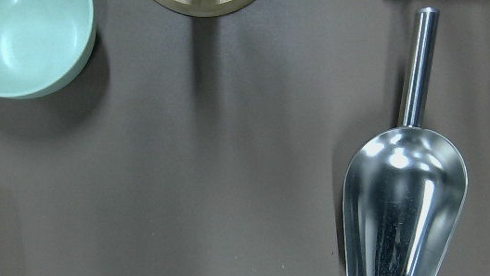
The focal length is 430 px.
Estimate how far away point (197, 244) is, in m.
0.387
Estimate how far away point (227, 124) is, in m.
0.390
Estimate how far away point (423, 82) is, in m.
0.337
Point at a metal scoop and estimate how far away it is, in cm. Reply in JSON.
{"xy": [405, 214], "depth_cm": 34.9}
